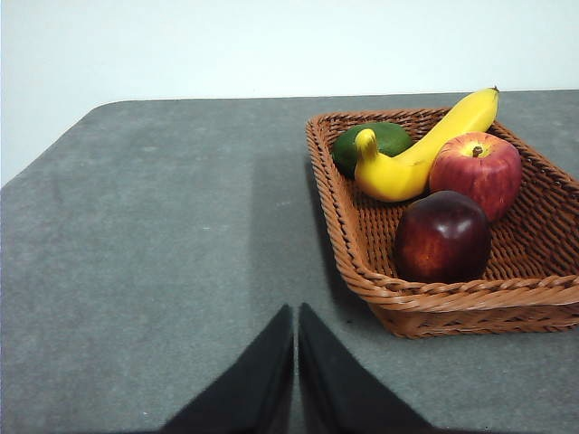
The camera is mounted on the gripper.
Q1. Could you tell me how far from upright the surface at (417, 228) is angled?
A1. around 27 deg

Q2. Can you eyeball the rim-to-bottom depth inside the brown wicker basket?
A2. around 54 mm

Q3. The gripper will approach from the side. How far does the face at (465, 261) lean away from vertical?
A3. around 12 deg

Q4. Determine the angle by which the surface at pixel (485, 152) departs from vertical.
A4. around 76 deg

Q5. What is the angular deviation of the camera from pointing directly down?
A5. around 57 deg

